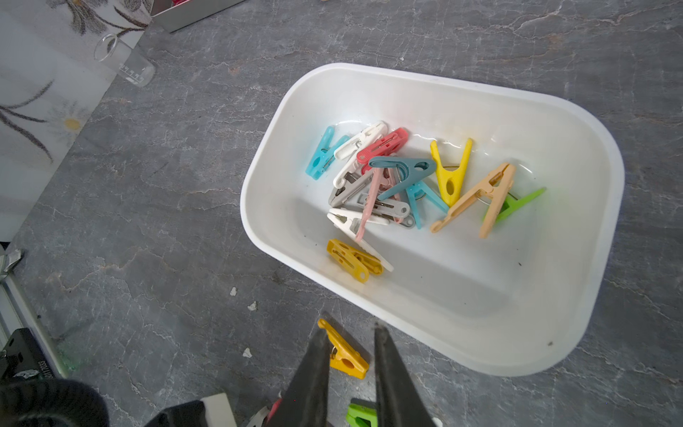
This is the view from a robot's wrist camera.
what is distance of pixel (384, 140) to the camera 23.2 cm
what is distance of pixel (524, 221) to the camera 19.5 cm
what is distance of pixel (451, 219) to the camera 20.8 cm
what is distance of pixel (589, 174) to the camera 15.3 cm
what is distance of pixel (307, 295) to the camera 23.9 cm
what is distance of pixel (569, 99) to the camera 21.1 cm
